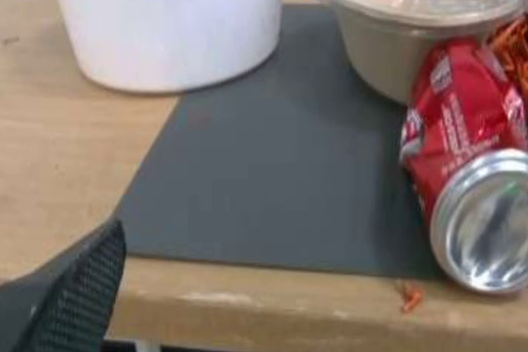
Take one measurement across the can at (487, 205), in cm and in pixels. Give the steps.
Actual span: about 12.8 cm
Edge pixels: (432, 50), (518, 291)
Span in the image = sqrt((518 - 432)^2 + (291 - 50)^2) = 256 px
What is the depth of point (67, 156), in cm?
33.2
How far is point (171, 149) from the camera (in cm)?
33.1
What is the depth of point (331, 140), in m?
0.334
